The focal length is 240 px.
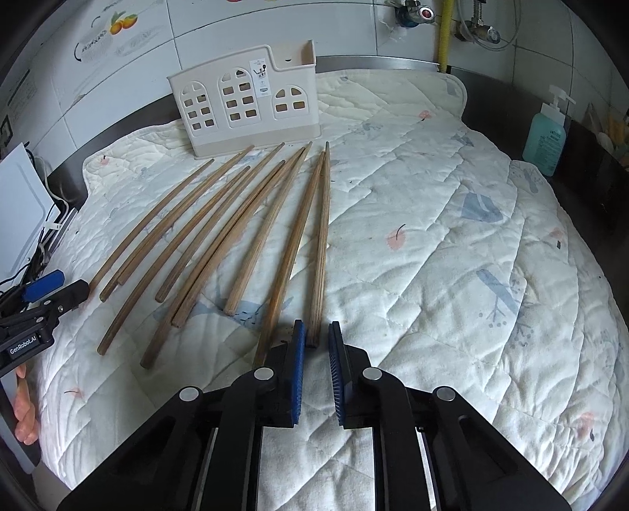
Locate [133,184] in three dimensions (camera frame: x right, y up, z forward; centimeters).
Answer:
(-29.9, 13.9, 30.4)

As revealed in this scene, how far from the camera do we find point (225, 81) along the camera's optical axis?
21.4cm

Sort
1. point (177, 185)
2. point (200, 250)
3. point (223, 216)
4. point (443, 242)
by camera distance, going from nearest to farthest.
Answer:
point (443, 242) < point (200, 250) < point (223, 216) < point (177, 185)

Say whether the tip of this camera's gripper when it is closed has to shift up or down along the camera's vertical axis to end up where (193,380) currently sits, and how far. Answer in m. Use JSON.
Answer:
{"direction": "down", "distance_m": 0.028}

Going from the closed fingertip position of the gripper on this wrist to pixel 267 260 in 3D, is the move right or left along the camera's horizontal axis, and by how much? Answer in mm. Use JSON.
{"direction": "left", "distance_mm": 32}

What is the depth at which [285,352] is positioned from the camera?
95mm

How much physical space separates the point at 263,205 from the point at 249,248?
0.171 ft

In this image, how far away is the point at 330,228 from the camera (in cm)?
17.8

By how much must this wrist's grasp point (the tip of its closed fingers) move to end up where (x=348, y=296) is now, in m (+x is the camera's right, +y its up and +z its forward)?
(0.019, 0.020, 0.010)

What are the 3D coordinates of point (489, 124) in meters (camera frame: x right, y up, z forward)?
(0.366, 0.297, 0.335)

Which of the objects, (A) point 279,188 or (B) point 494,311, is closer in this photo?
(B) point 494,311

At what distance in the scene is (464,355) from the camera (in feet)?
0.348

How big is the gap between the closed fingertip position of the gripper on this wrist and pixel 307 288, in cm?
3.0

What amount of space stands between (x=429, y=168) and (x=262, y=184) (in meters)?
0.173

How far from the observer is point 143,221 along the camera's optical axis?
0.220m

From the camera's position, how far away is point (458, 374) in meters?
0.100

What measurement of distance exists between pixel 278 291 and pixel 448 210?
152 millimetres

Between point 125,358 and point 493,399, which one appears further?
point 125,358

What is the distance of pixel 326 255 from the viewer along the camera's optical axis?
0.530ft

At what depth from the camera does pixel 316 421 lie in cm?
9.9

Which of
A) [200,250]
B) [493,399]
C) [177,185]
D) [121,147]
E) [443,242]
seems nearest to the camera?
[493,399]

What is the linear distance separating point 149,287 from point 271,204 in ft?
0.412

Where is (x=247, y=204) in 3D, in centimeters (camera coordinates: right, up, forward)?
(-5.8, 5.6, 20.5)

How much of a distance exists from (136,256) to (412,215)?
24.5cm

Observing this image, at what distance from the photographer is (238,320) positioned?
0.455 ft

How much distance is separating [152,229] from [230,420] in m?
0.218

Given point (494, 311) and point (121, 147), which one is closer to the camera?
point (494, 311)
